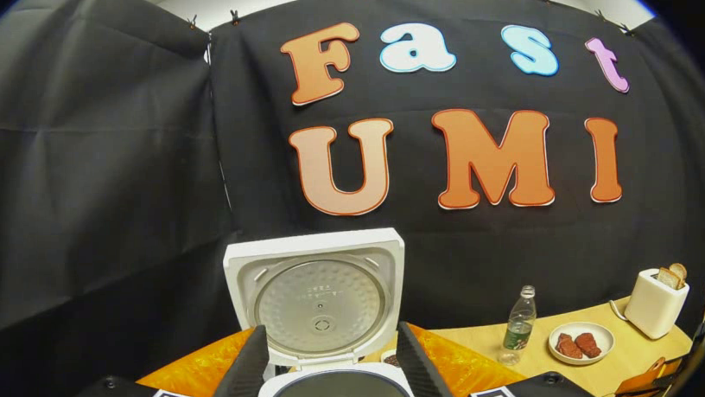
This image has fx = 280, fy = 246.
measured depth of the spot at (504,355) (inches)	18
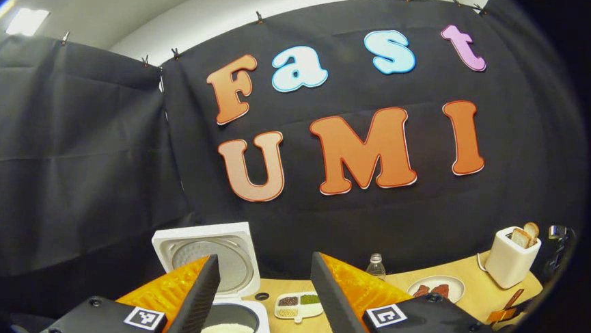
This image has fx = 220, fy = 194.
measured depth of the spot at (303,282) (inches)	30
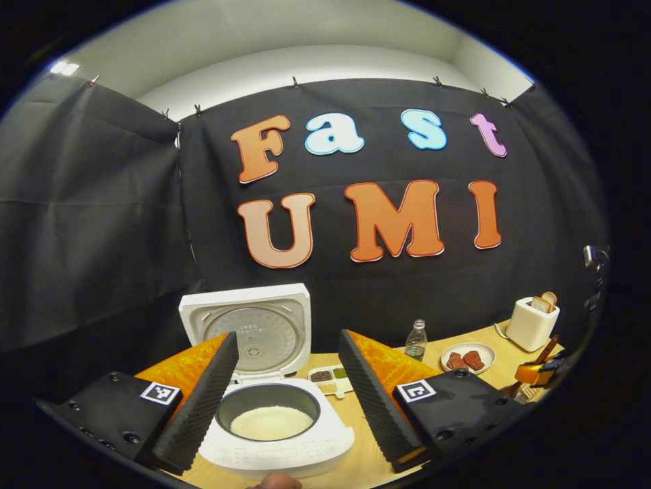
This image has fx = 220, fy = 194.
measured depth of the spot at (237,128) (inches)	33
